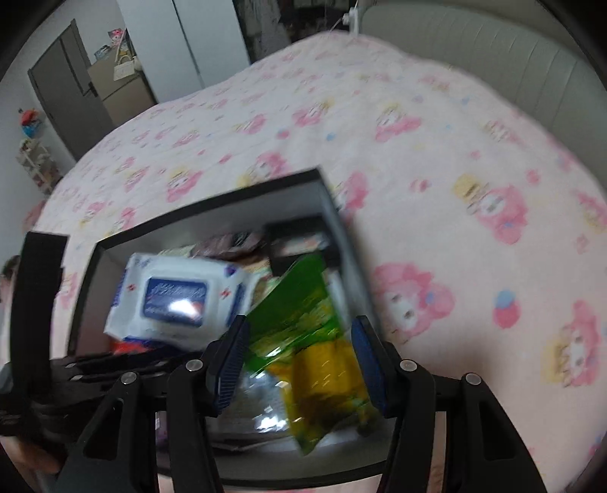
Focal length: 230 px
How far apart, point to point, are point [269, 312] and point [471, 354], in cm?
16.1 centimetres
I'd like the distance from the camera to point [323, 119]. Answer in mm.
382 millimetres
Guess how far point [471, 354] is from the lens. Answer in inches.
5.4 inches
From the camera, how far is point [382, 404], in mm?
64 millimetres
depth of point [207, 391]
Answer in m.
0.066 metres
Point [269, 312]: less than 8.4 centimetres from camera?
no
